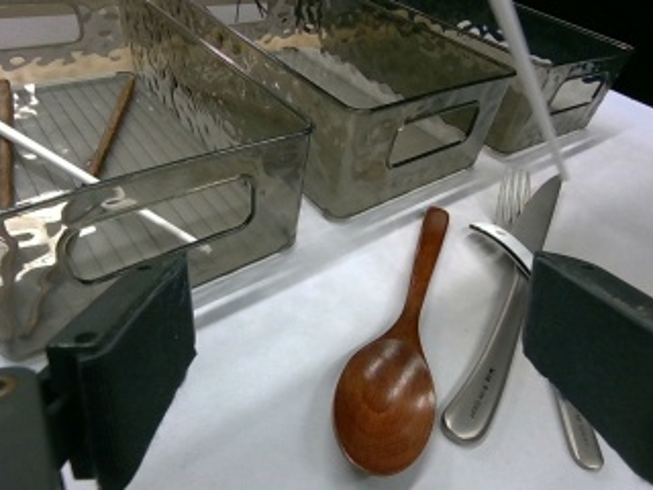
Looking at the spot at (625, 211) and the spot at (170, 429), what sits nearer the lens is the spot at (170, 429).
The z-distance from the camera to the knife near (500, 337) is 0.23 m.
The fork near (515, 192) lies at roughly 0.33 m from the camera.
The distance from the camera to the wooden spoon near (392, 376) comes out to 0.18 m.
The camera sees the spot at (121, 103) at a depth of 0.34 m.
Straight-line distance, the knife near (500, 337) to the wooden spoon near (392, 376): 0.08 m.
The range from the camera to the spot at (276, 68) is 0.26 m.
